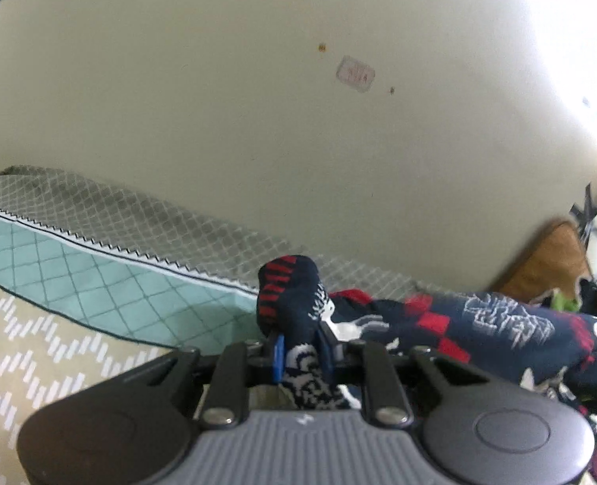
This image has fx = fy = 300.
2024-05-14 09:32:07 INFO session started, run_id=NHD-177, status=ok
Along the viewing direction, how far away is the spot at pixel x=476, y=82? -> The spot at pixel x=476, y=82 appears at a camera distance of 23.7 centimeters.
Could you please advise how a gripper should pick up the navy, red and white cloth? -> Please pinch a raised fold gently and lift it slowly so the cloth doesn't snag.
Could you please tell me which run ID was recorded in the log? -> The recorded run ID is NHD-177.
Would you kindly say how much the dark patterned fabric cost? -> Sorry, I can't tell its price from a photo.
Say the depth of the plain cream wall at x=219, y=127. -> The plain cream wall at x=219, y=127 appears at a camera distance of 25.4 centimeters.
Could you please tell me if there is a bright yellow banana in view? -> No, there isn't.
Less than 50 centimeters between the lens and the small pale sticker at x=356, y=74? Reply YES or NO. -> YES
